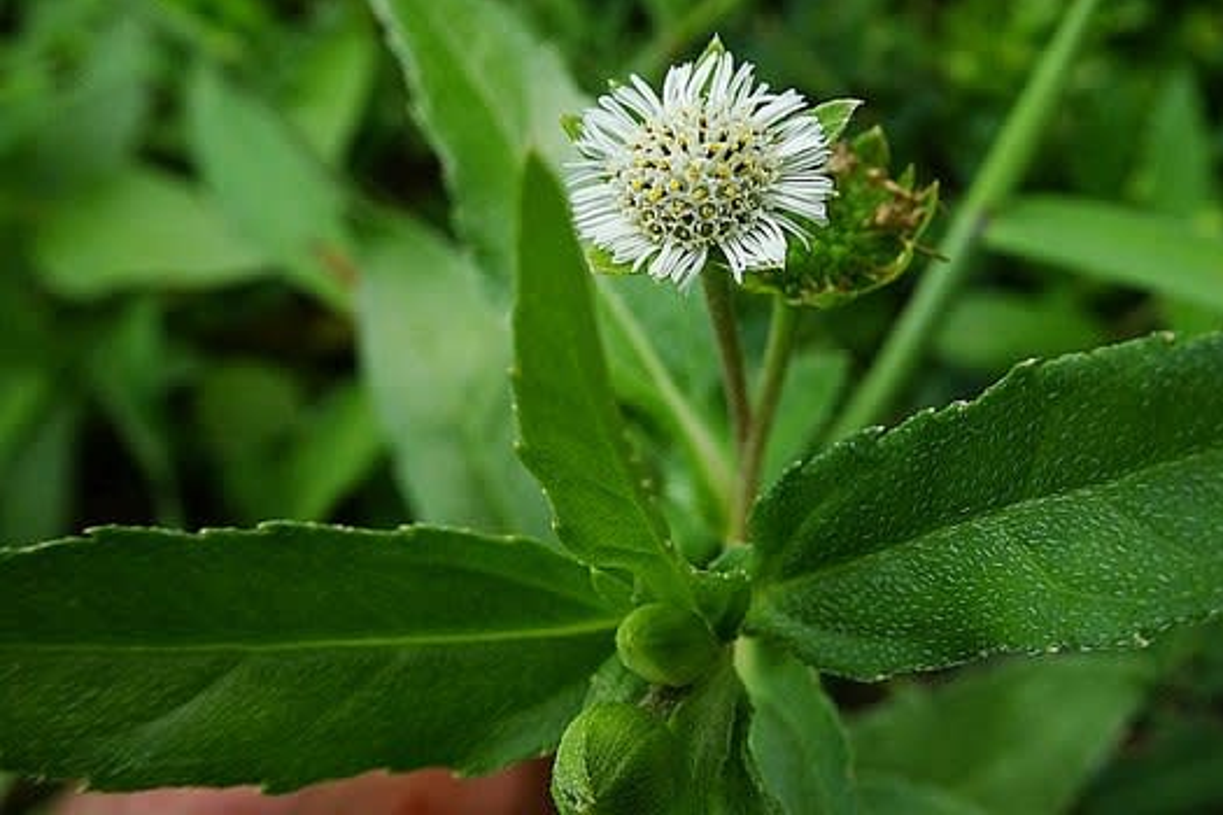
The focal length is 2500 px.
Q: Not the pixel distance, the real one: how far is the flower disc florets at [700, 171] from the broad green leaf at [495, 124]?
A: 2.3 centimeters
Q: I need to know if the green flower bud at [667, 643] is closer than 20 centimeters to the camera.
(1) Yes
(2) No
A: 1
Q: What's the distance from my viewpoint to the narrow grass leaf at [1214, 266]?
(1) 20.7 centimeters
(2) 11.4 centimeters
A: 2
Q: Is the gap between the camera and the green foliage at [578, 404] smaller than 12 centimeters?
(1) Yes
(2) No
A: 1
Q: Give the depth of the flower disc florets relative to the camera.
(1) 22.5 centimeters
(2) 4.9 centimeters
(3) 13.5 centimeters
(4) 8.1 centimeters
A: 4
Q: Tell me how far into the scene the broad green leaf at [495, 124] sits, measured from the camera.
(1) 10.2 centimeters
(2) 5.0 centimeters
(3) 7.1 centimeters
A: 1
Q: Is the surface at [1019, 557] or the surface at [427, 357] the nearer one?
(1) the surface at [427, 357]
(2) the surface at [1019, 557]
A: 2
